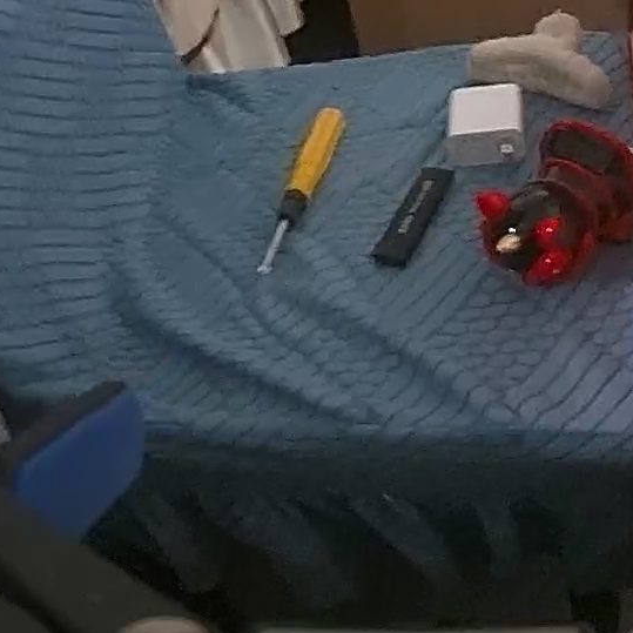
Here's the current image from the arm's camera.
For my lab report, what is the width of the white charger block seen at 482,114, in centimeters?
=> about 4.9 cm
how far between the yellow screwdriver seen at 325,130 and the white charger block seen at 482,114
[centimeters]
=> about 11.9 cm
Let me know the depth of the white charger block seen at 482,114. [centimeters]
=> about 58.4 cm
